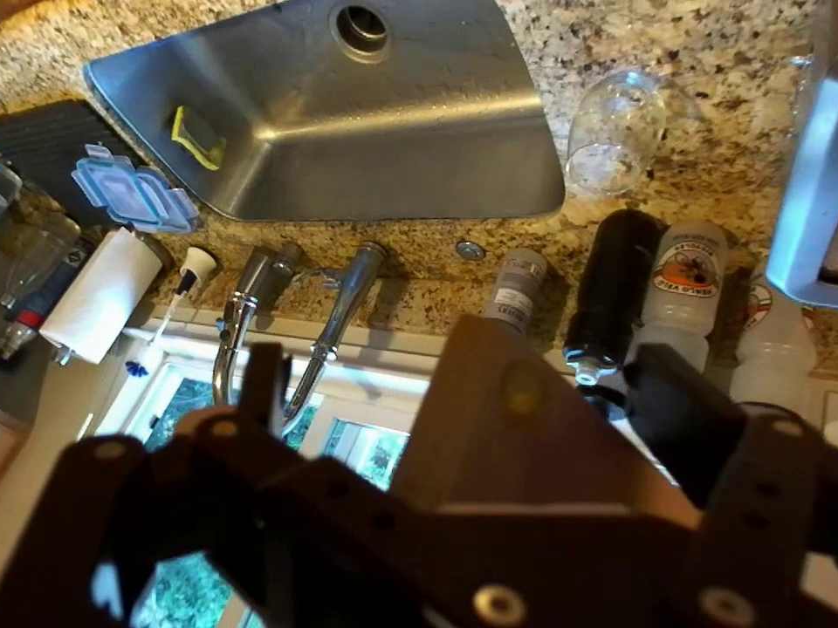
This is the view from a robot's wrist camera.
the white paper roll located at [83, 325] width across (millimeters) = 140
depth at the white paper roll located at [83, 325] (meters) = 1.392
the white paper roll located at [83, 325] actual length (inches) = 11.2
